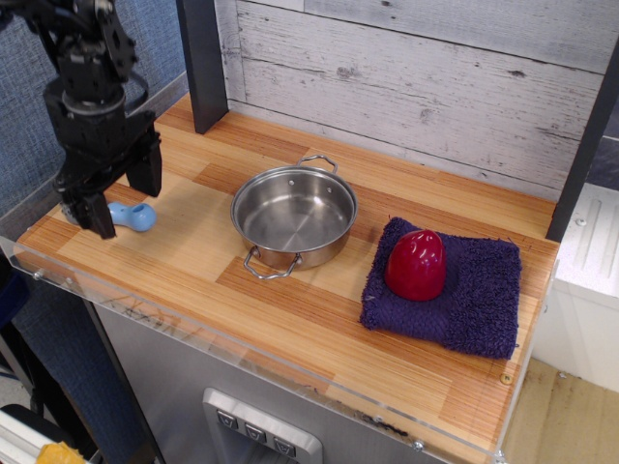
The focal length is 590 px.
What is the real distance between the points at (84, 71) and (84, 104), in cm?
2.4
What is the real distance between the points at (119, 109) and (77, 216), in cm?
9.1
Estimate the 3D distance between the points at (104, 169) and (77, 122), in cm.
4.7
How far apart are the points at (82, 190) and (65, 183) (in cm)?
1.6
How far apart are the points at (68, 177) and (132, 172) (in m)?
0.082
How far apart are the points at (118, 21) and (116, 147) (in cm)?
9.0
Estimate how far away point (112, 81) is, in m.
0.388
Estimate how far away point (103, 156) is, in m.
0.413
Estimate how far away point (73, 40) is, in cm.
37.6
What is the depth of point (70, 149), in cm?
42.3
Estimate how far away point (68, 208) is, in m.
0.409
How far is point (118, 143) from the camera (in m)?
0.420
